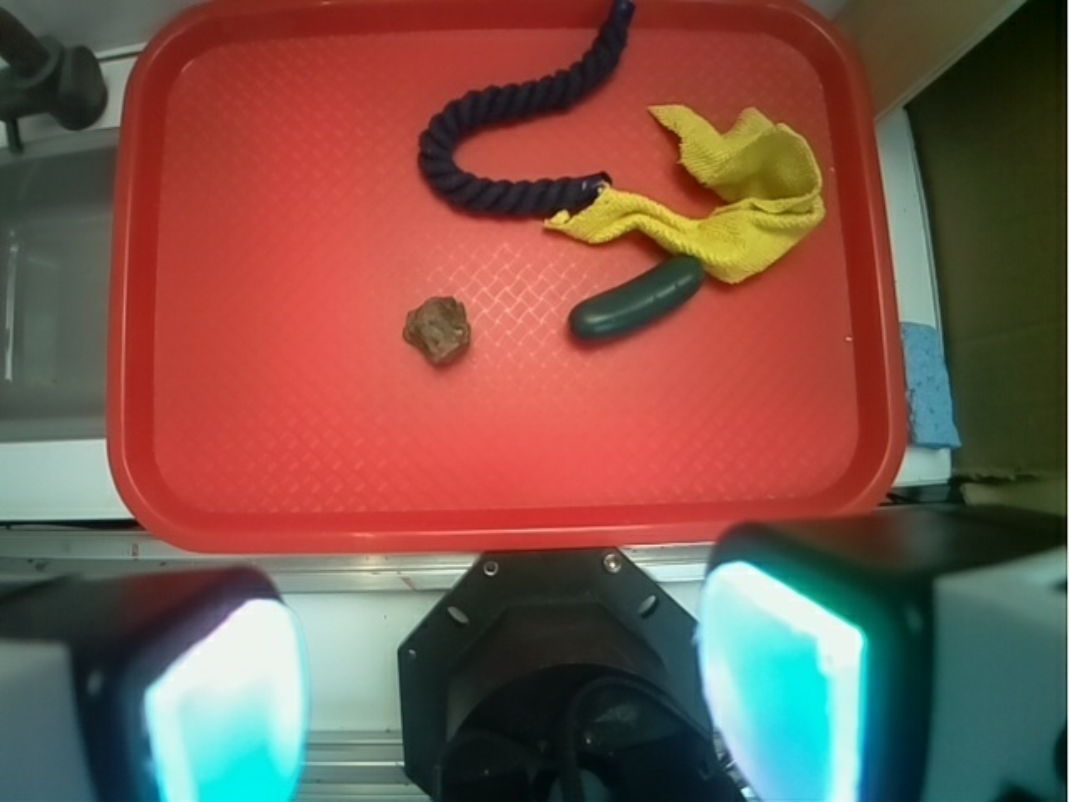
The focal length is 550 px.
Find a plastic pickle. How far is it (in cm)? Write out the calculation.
Position in the image: (635, 299)
Edges: (571, 334), (701, 269)
Apparent size = √((701 - 571)² + (334 - 269)²) = 145 px
Real size ≈ 7.4 cm
Distance from the camera = focal length × real size / apparent size = 550 × 7.4 / 145 = 28.1 cm
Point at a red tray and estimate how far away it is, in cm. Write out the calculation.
Position in the image: (303, 470)
Edges: (112, 276), (891, 276)
Apparent size = 891 - 112 = 779 px
Real size ≈ 41.3 cm
Distance from the camera = focal length × real size / apparent size = 550 × 41.3 / 779 = 29.2 cm
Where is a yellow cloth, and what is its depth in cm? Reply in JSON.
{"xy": [735, 191], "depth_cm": 28.6}
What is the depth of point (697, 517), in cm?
27.5
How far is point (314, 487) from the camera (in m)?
0.286
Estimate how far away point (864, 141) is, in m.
0.290
